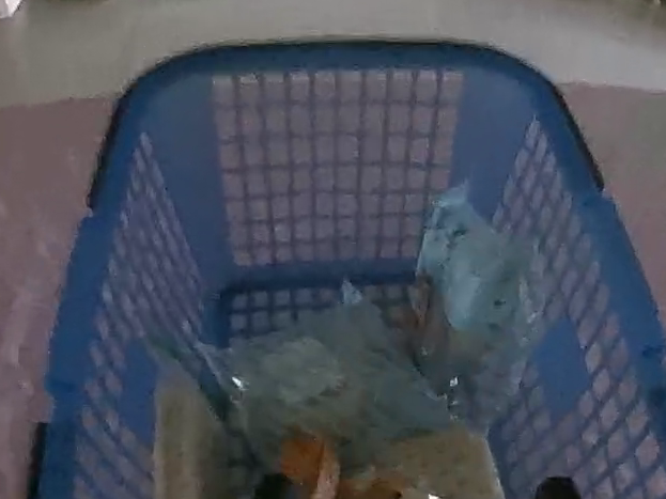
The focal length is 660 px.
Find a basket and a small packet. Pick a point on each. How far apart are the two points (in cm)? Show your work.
Basket: at (257, 178), depth ≈ 29.7 cm
Small packet: at (477, 313), depth ≈ 24.5 cm
Offset across the image ≈ 11.6 cm
Depth offset = 29.7 - 24.5 = 5.2 cm
Total distance = √(offset across the image² + depth offset²) = √(11.6² + 5.2²) = 12.7 cm
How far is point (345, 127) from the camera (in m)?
0.284
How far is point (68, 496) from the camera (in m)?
0.144
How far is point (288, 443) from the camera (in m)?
0.247
